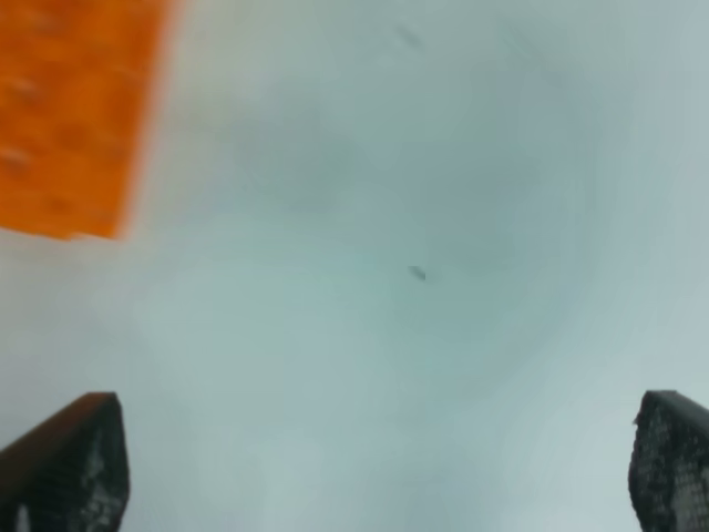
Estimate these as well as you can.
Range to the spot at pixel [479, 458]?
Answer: 348 millimetres
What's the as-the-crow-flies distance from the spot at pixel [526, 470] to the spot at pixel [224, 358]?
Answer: 166 millimetres
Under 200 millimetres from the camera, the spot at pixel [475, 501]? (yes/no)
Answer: no
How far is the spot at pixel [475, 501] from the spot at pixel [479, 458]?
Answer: 23 millimetres
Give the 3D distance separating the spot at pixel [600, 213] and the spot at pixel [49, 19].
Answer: 275 millimetres
